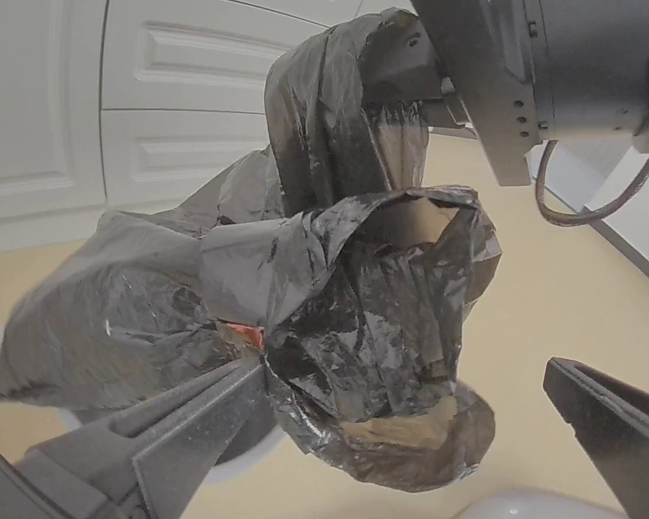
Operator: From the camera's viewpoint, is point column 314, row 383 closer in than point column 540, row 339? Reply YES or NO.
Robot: YES
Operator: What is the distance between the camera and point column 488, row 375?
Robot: approx. 585mm
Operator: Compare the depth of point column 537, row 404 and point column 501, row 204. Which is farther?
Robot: point column 501, row 204
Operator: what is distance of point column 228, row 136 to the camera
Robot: approx. 545mm
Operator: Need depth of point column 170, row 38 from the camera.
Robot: approx. 364mm
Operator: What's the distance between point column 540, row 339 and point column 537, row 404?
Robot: approx. 221mm
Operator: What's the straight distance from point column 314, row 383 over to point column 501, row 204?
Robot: approx. 1464mm
